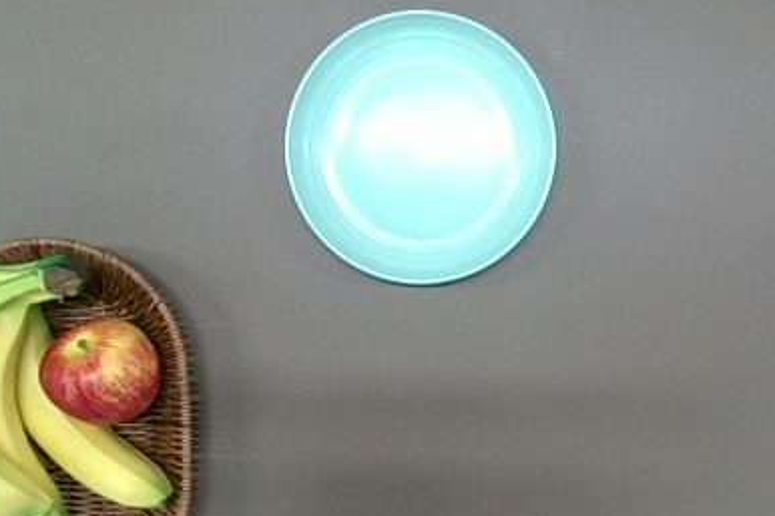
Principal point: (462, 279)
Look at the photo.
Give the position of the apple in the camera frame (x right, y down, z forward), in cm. (-24.5, 6.1, 52.5)
